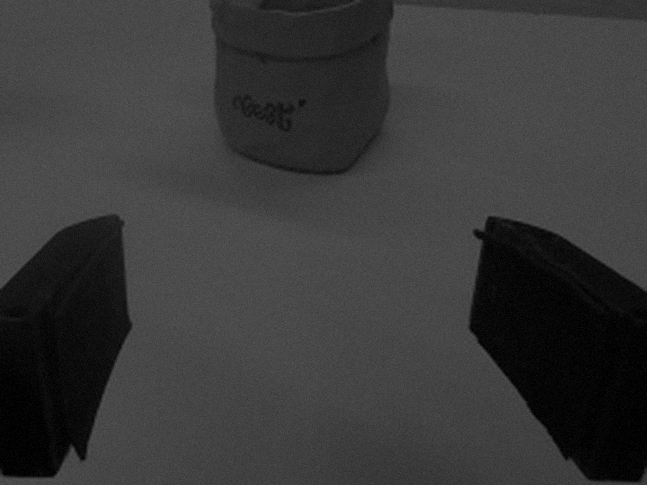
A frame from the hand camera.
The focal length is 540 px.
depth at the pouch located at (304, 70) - 22 cm
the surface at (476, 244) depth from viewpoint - 22 cm
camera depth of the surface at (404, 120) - 29 cm
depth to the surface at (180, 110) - 31 cm
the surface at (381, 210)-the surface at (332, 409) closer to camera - the surface at (332, 409)
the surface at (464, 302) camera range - 20 cm
